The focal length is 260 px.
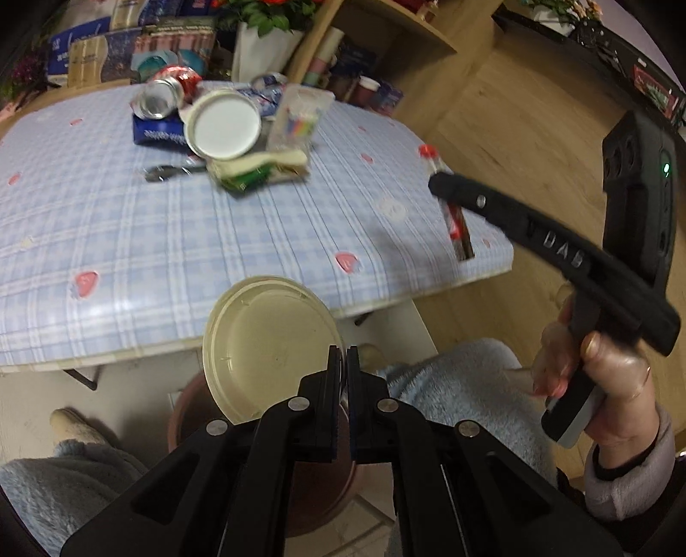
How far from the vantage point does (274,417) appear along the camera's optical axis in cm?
6.9

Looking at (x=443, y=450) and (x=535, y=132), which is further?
(x=535, y=132)

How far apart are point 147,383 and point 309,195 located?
1.906 ft

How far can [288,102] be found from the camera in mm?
261

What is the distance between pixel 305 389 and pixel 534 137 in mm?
854

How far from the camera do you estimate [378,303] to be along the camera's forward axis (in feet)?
0.938

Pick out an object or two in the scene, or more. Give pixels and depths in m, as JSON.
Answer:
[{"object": "brown bin", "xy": [317, 480], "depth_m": 0.323}, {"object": "cream paper plate", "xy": [268, 345], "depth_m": 0.147}]

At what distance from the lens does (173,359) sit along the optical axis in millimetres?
547

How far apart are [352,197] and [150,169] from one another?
0.266m

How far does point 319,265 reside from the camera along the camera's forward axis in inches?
10.01

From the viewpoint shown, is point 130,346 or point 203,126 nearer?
point 130,346

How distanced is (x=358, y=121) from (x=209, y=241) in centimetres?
54.0

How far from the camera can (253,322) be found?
0.486 ft

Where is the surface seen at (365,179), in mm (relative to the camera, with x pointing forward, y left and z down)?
(394, -39, -167)

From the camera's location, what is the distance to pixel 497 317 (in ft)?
2.371

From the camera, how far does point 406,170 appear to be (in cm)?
49.5

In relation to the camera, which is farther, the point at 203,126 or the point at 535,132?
the point at 535,132

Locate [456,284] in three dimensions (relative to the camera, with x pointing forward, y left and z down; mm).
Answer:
(378, -177, -1)
